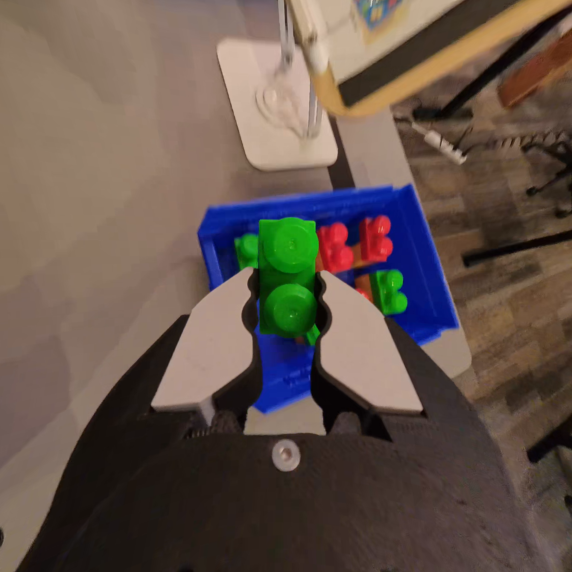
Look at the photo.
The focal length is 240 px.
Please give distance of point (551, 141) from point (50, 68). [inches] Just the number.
132.7
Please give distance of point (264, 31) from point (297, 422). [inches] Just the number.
25.5
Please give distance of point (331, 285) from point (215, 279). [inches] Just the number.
7.9
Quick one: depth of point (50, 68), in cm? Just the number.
31.0
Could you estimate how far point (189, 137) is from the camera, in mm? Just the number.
354
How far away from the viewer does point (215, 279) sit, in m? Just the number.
0.284
